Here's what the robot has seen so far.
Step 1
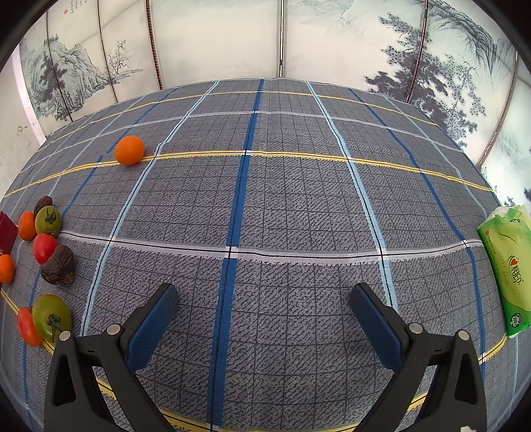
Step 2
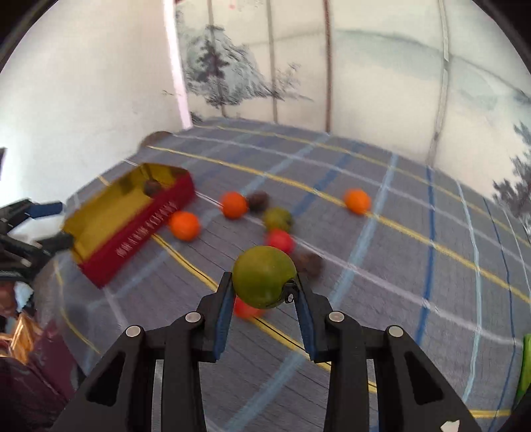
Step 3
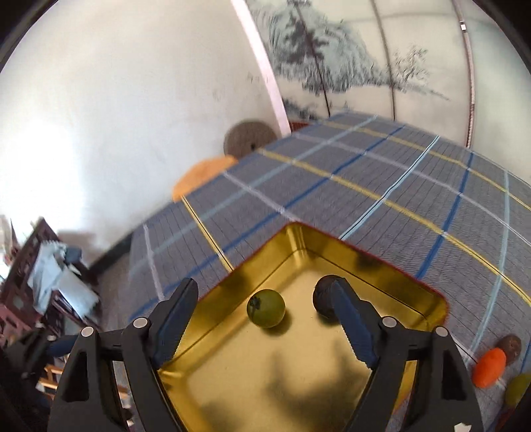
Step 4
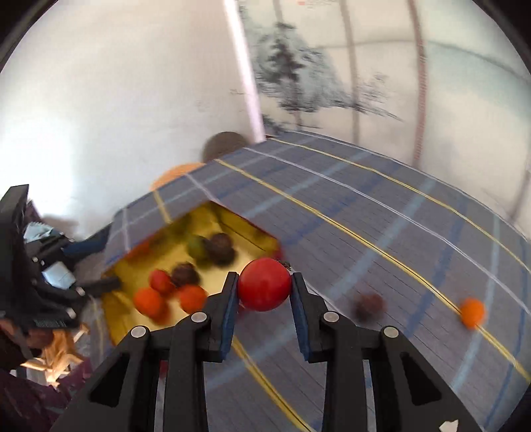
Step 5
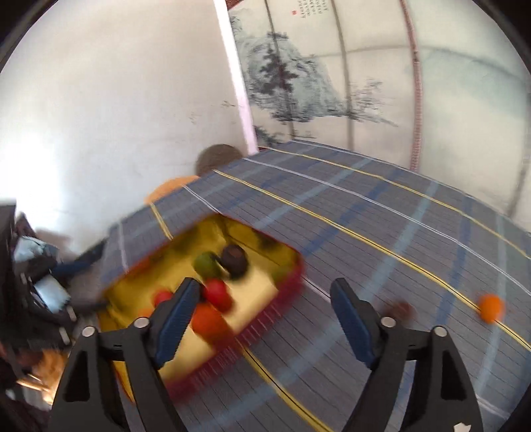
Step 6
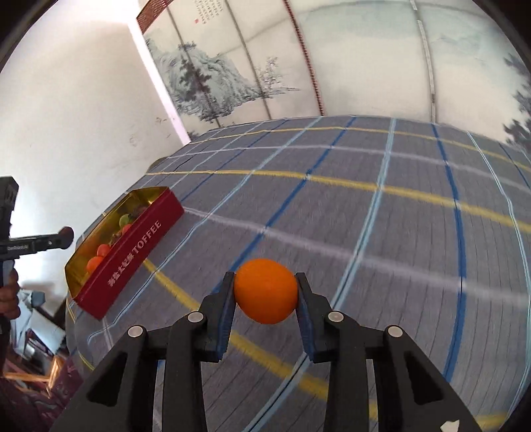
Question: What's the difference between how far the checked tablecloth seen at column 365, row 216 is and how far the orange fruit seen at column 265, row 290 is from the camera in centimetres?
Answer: 9.5

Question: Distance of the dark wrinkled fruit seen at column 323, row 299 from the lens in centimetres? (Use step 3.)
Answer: 15.8

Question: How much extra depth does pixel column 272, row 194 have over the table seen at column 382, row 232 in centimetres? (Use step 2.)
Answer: 7.7

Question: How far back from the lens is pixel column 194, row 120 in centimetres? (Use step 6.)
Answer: 155.2

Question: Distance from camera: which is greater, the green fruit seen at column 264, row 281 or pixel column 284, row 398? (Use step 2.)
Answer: pixel column 284, row 398

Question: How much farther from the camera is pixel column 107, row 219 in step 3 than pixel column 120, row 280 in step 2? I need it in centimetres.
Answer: 110.1

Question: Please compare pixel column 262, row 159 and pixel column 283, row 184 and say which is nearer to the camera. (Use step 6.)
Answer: pixel column 283, row 184

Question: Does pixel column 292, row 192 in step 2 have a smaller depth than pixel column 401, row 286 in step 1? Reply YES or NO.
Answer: NO

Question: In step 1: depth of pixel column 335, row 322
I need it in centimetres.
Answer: 9.9

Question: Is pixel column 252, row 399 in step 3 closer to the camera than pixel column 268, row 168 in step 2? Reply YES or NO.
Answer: YES

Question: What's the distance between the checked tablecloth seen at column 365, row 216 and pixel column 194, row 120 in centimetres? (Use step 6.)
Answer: 179.2

